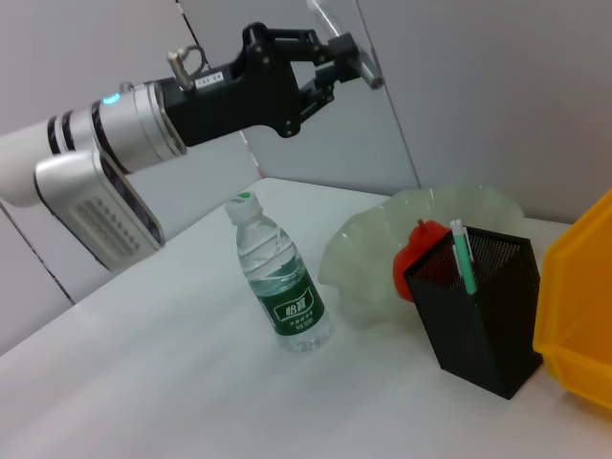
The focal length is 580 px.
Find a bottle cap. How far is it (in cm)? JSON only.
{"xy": [243, 207], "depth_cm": 53.7}
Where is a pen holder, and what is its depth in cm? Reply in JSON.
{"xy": [479, 332], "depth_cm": 42.9}
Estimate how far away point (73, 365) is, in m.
0.771
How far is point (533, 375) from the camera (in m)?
0.470
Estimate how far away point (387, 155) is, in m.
0.801
